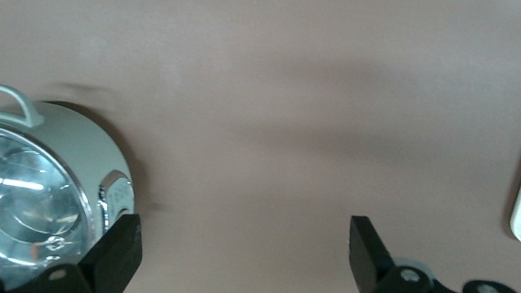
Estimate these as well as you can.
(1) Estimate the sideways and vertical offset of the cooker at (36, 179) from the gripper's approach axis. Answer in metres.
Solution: left: 0.290 / down: 0.065
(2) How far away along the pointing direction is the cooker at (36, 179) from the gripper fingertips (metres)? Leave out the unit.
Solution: 0.286
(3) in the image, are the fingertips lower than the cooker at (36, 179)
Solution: yes
